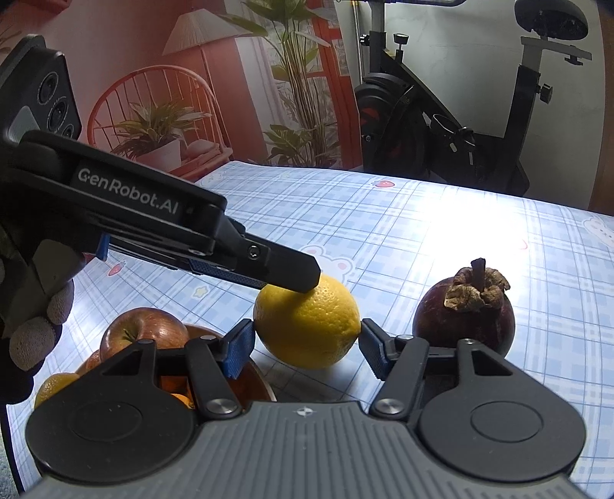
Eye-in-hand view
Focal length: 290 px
measured depth of pixel [495, 150] ... 26.1 inches
measured depth of pixel [309, 260] ... 4.9 inches
measured depth of pixel [231, 180] ... 18.5 inches
measured depth of pixel [166, 340] ... 5.6 inches
